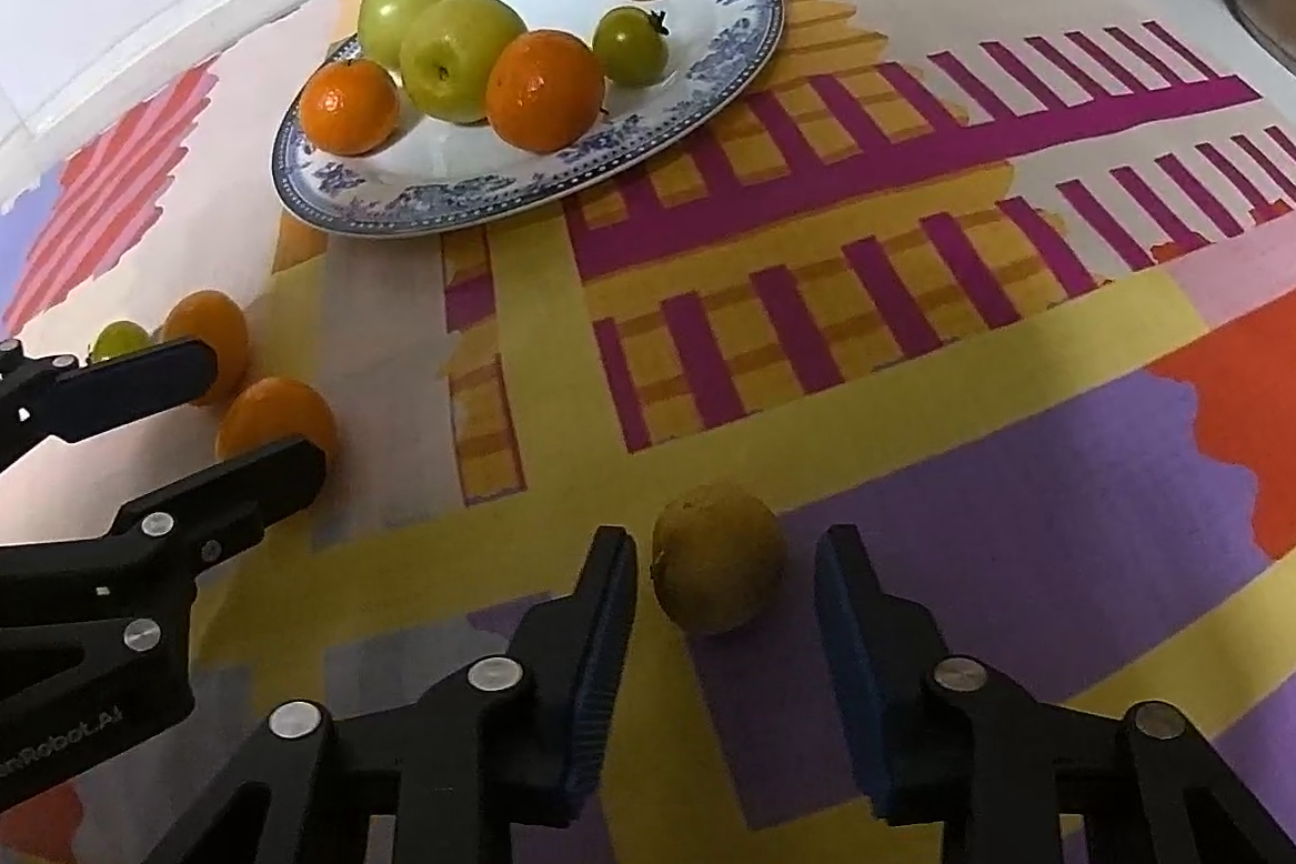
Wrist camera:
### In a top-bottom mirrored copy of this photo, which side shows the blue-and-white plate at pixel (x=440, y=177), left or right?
left

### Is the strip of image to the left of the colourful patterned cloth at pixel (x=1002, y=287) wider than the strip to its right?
yes

